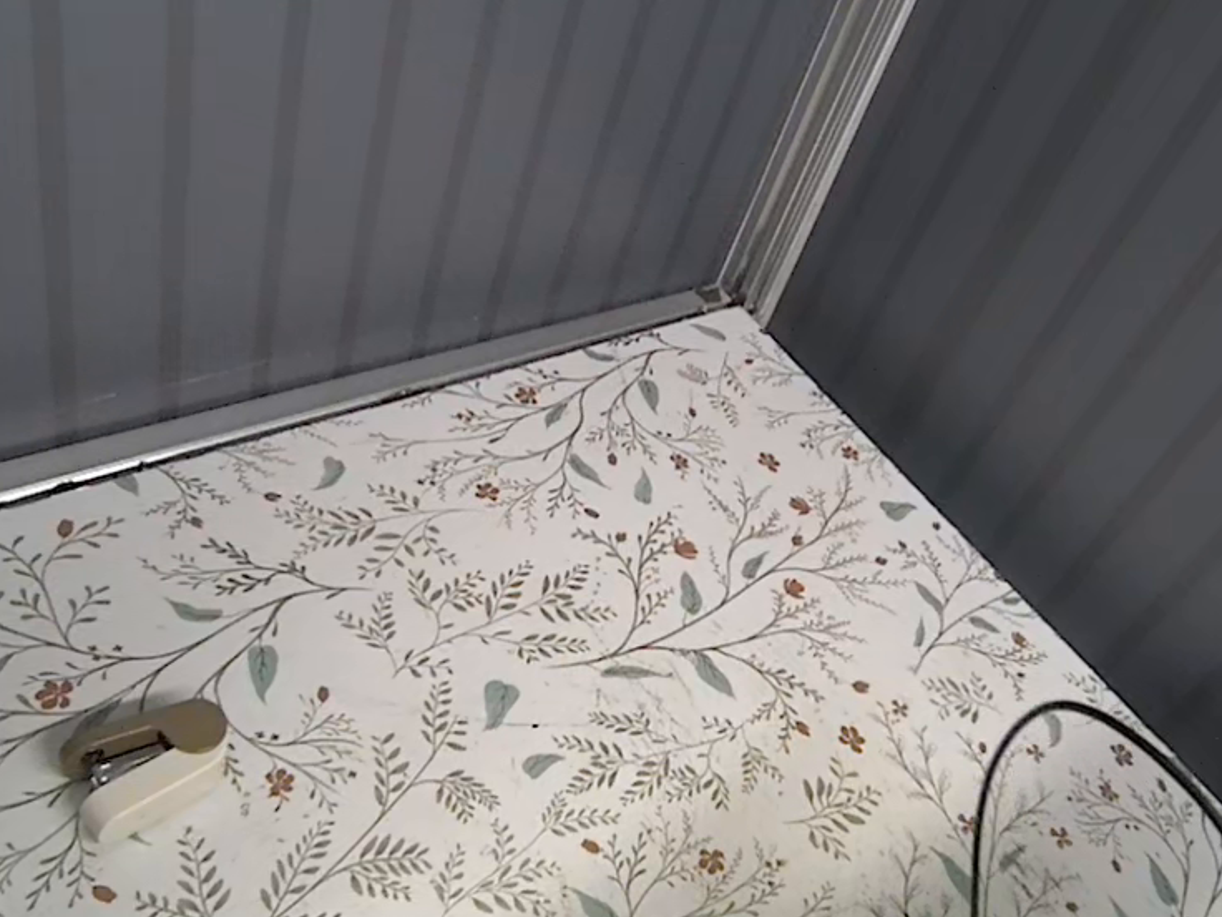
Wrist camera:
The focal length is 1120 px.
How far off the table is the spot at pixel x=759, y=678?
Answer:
0.0 inches
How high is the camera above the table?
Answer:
18.7 inches
